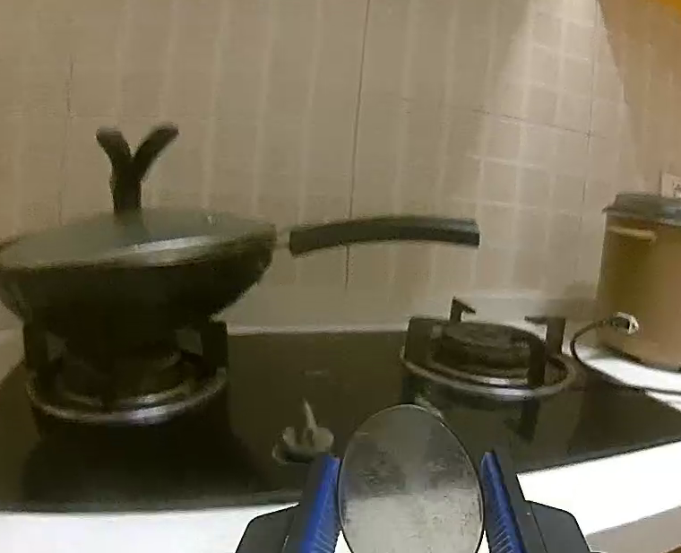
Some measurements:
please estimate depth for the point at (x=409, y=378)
603 millimetres.
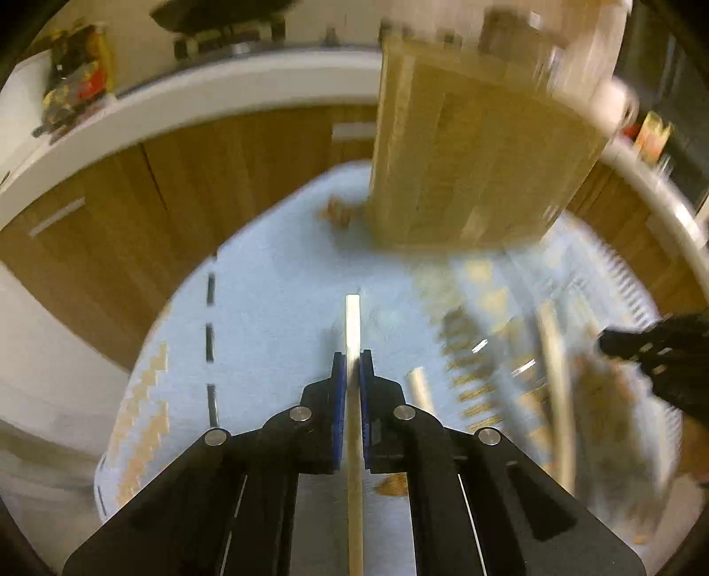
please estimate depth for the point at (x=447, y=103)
104 millimetres.
